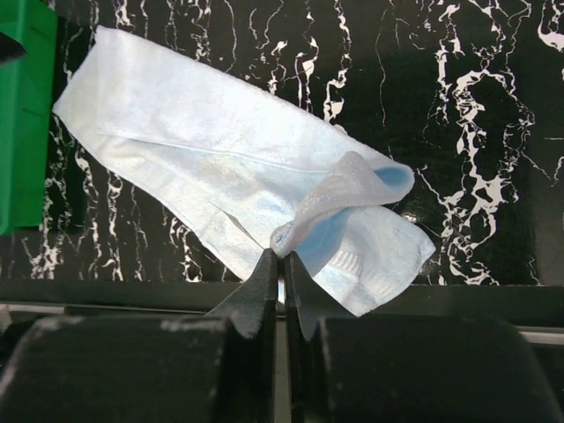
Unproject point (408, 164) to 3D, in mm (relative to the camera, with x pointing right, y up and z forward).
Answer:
(130, 54, 365)

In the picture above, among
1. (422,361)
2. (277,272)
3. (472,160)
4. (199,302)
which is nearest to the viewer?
(422,361)

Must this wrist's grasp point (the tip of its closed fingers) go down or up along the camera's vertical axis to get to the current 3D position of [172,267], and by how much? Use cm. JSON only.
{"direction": "down", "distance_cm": 5.0}

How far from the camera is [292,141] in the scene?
0.408 metres

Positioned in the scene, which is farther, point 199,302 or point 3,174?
point 3,174

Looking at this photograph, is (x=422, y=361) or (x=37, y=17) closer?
(x=422, y=361)

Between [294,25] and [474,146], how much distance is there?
25.0 centimetres

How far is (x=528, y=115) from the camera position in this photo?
0.330 m

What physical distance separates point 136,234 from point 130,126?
15.5cm

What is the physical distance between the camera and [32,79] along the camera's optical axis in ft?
1.675

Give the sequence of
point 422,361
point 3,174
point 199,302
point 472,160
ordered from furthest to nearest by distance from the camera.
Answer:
point 3,174, point 199,302, point 472,160, point 422,361

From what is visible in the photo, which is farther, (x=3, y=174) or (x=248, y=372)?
(x=3, y=174)

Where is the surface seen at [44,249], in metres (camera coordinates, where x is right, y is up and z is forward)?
(-0.381, -0.055, 0.539)

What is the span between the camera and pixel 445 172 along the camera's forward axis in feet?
1.156

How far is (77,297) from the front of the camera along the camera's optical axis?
1.686ft

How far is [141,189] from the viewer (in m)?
0.481

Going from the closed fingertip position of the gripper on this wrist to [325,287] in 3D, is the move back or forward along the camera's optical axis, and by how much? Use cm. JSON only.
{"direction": "forward", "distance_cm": 21.9}

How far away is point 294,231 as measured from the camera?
146 millimetres

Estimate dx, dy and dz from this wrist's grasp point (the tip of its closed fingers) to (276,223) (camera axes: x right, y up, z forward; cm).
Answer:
(-0.9, 1.0, 26.0)

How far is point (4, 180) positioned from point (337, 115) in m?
0.469

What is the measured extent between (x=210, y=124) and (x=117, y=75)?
7.24 inches

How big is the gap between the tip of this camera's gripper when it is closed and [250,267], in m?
0.274

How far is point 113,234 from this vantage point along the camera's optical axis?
1.620ft

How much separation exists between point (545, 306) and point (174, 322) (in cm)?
38.8

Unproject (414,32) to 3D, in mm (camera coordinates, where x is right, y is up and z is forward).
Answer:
(139, 197, 368)

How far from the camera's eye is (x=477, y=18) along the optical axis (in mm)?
348

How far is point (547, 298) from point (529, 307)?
0.057 feet
